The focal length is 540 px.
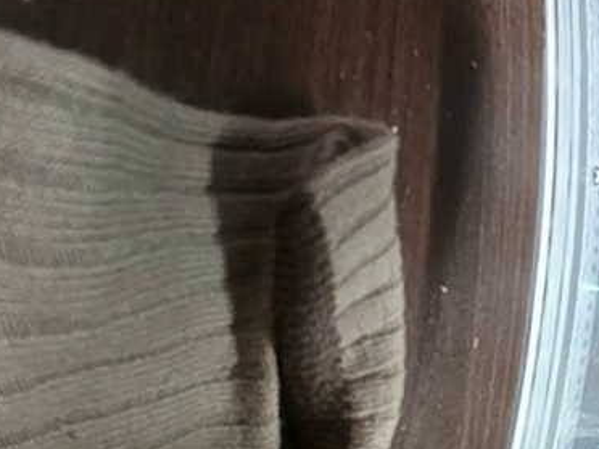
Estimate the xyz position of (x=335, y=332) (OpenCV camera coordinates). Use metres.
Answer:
(0.006, 0.017, 0.085)

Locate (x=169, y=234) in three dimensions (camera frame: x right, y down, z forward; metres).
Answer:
(-0.017, 0.001, 0.071)

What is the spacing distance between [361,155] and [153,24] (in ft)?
0.131

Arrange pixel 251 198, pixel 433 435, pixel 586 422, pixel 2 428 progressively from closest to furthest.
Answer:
pixel 2 428 < pixel 251 198 < pixel 433 435 < pixel 586 422

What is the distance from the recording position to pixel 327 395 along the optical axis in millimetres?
84

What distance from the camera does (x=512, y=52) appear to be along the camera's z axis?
6.76 inches

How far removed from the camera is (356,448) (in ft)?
0.270

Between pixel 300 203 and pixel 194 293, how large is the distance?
0.023 m

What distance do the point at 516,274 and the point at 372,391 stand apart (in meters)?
0.120

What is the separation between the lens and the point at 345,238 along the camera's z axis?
0.284 ft

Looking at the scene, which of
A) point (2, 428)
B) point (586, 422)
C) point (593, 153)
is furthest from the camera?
point (586, 422)

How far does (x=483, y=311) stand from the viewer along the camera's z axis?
0.163 metres

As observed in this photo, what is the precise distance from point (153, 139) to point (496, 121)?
126mm

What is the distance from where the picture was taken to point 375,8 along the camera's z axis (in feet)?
0.350

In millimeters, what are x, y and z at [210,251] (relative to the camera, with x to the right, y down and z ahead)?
(-13, 4, 76)

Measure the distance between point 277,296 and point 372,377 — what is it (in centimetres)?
2.1

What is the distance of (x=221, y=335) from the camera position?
0.256 feet

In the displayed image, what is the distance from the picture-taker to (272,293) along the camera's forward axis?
86 millimetres

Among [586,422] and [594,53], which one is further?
[586,422]

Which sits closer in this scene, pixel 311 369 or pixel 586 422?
pixel 311 369

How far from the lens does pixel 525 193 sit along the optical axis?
0.616ft

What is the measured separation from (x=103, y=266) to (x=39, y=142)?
1.7cm

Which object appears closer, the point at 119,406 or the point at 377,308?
the point at 119,406
